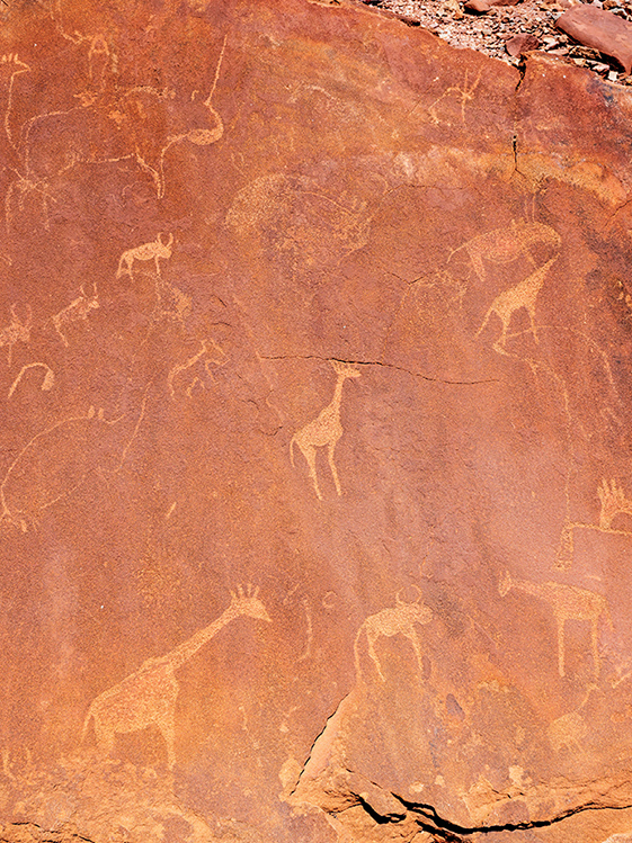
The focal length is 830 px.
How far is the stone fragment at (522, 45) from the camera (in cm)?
379.1
